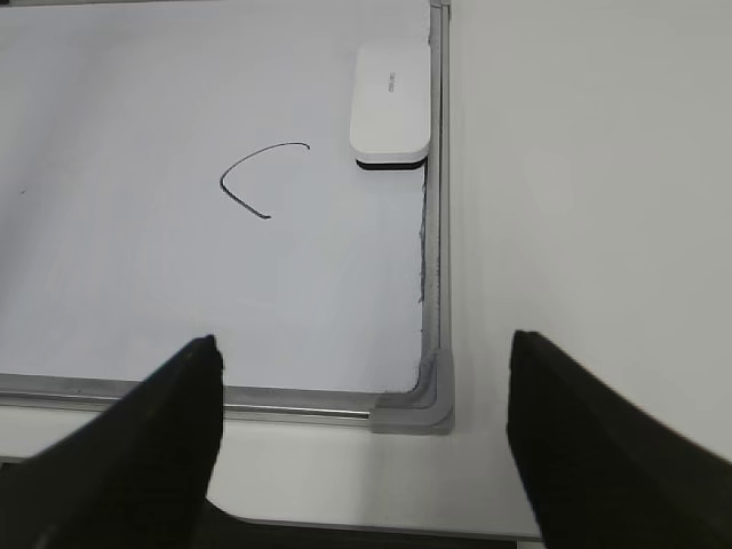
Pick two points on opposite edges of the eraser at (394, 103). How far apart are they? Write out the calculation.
Actual size ≈ 6.4 cm
Edges: (351, 103), (430, 103)
Apparent size = 430 − 351 = 79 px
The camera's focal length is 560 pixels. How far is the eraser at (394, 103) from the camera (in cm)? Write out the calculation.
Depth = focal length × actual size / apparent size = 560 × 6.4 / 79 = 45.4 cm
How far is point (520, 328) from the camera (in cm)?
35.4
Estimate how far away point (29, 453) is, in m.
0.338
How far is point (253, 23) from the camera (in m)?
0.559
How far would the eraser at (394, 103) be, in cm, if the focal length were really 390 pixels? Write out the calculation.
Depth = focal length × actual size / apparent size = 390 × 6.4 / 79 = 31.6 cm
